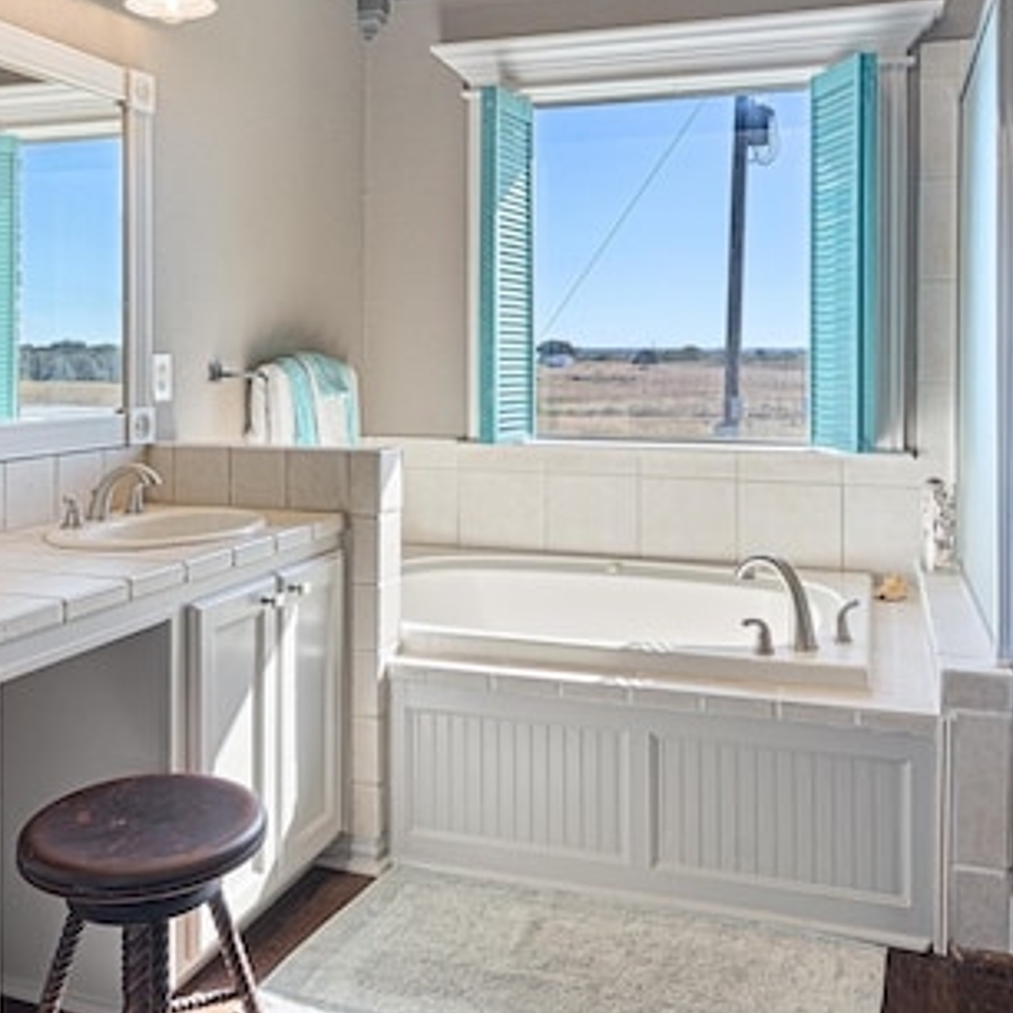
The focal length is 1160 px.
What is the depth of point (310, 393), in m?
3.409
